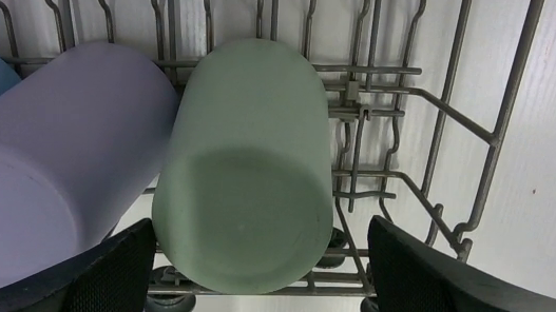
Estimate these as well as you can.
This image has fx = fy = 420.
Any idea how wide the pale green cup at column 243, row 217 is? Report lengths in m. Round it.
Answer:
0.06 m
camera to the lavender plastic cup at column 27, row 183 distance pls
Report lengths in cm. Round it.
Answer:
13 cm
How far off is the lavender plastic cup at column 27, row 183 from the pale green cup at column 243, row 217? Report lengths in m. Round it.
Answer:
0.07 m
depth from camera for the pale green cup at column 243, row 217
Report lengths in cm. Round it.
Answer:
13 cm
